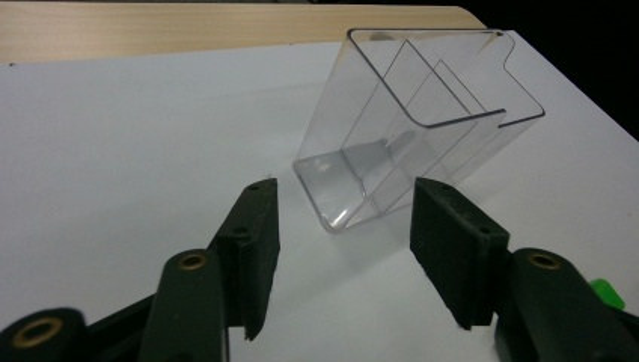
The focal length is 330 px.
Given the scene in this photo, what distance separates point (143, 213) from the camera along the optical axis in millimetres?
176

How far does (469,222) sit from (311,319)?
0.122 meters

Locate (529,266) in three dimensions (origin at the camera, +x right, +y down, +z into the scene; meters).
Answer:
(0.041, 0.017, 0.064)

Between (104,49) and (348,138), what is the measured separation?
0.740 ft

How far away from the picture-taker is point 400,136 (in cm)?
14.3

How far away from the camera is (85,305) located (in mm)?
145

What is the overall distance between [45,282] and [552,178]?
1.291 feet

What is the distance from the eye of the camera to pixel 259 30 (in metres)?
0.338

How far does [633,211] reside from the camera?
0.330 m

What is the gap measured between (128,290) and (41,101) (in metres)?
0.131

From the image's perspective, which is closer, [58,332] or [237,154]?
[58,332]

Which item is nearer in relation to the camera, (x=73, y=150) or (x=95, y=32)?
(x=73, y=150)

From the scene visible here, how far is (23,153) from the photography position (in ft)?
0.567

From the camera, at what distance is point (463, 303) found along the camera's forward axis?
3.00 inches

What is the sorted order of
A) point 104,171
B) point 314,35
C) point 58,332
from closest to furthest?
point 58,332 → point 104,171 → point 314,35

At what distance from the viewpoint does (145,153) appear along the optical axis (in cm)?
19.6

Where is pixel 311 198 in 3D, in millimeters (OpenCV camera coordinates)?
(-5, 11, 213)

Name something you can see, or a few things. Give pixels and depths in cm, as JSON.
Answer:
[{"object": "organizer", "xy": [407, 142], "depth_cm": 14.2}]
